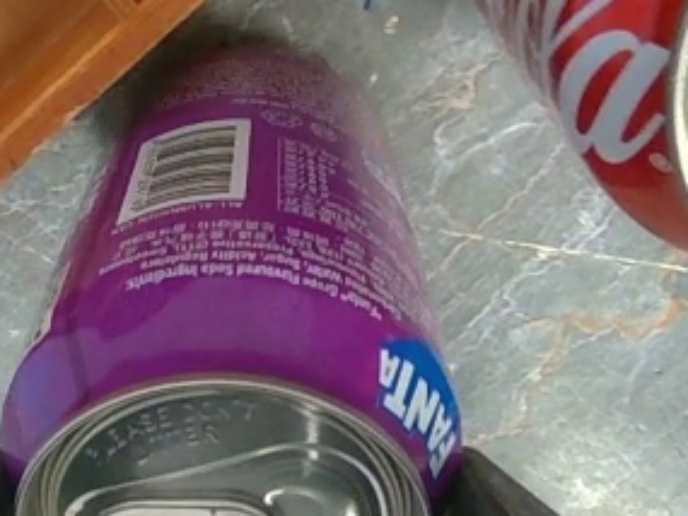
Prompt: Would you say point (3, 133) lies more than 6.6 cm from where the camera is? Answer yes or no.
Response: yes

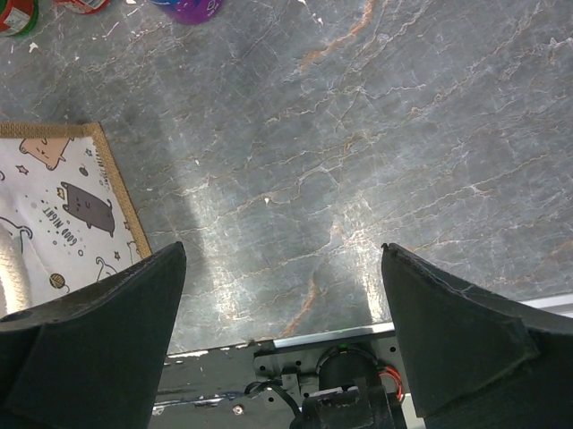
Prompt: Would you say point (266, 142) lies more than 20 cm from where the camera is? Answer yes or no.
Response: yes

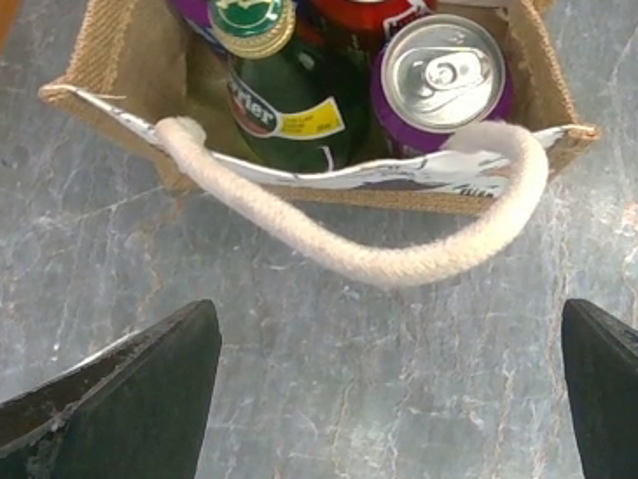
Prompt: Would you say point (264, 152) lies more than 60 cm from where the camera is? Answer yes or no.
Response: no

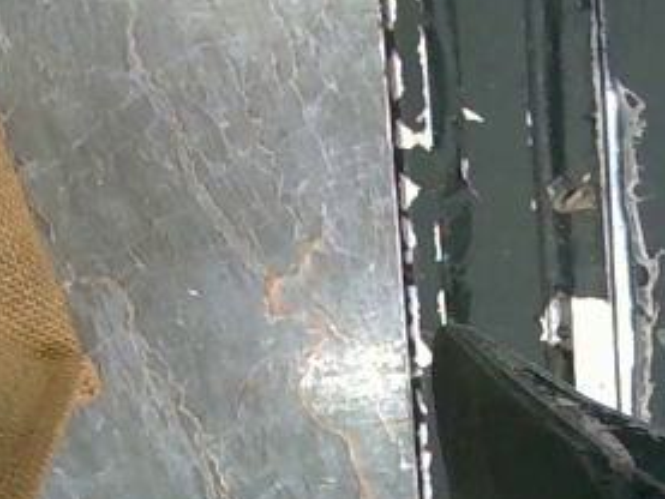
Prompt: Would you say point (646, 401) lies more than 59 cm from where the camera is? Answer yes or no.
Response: no

